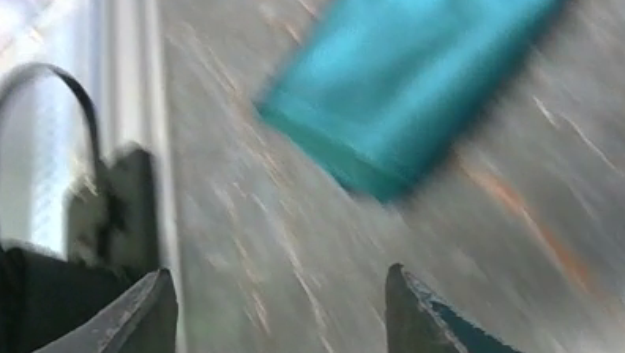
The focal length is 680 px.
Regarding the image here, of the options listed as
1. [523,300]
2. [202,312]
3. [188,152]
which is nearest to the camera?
[523,300]

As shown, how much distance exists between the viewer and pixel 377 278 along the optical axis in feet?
0.82

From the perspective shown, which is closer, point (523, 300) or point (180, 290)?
point (523, 300)

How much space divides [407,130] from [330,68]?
0.05 m

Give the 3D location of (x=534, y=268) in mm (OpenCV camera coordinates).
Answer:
(69, 29, 213)

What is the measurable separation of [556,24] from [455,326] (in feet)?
0.53

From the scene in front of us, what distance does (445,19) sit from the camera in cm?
24.8

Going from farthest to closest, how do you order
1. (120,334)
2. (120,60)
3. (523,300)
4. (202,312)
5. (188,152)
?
(120,60) > (188,152) > (202,312) > (523,300) > (120,334)

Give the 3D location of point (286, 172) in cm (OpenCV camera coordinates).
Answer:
(-1.2, -0.1, 29.9)

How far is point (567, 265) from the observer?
0.679 feet

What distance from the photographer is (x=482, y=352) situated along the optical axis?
9.8 cm

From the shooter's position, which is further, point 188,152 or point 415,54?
point 188,152

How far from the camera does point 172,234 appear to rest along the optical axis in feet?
1.10

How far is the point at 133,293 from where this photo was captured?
12.6cm

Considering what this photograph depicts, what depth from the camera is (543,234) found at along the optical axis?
0.21 meters

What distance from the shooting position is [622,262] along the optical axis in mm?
197

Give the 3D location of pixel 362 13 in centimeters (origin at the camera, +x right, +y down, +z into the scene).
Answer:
(1.9, -6.3, 27.0)

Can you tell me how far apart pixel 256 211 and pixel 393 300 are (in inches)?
6.59

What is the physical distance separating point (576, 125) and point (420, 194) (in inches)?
2.28

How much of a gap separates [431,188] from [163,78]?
0.660 feet

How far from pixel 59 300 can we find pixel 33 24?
0.33 m

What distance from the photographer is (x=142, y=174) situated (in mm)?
357
